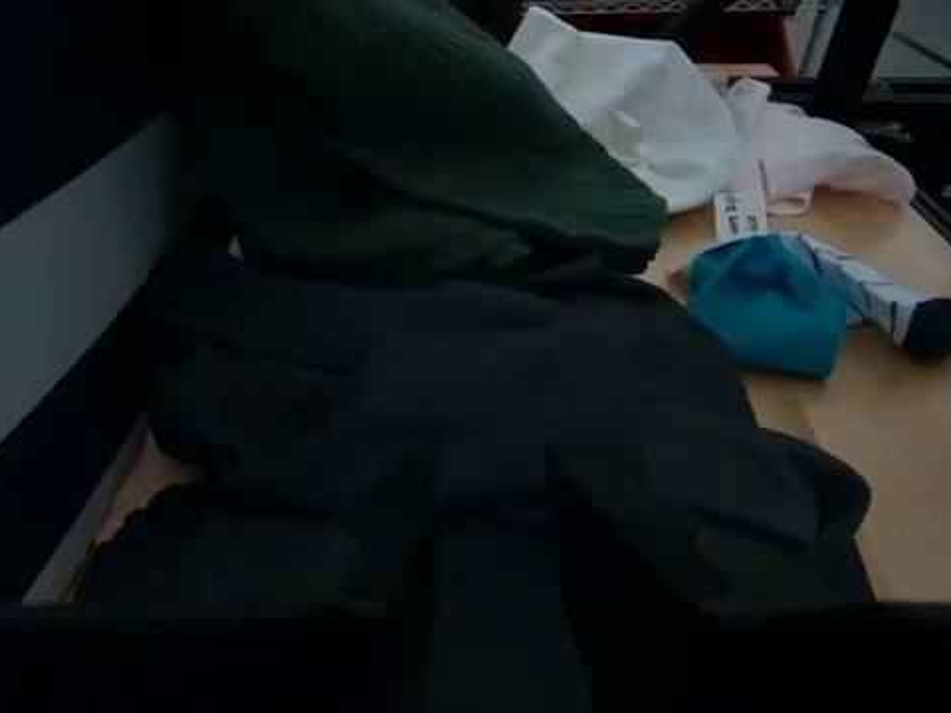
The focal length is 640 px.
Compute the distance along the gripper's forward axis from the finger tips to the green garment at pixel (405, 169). 7.7 in.
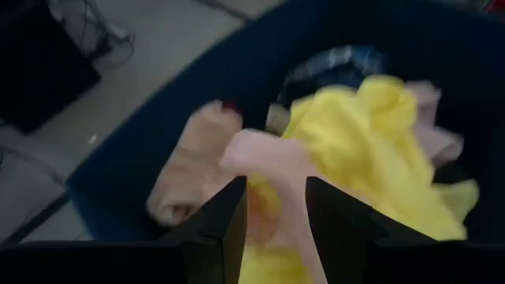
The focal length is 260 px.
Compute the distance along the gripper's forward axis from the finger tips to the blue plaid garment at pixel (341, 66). 8.8 in.
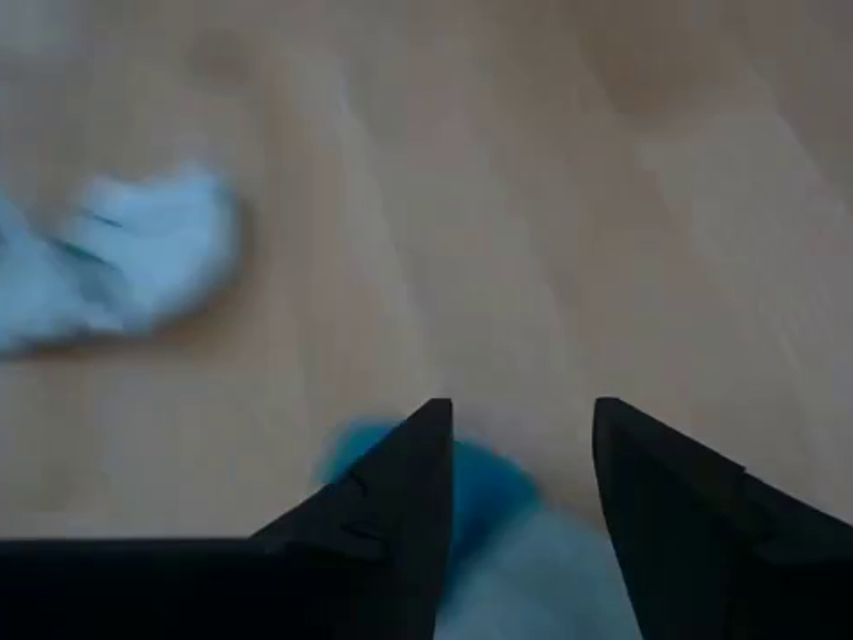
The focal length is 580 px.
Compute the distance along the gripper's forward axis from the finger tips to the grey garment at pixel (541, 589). 1.0 in.
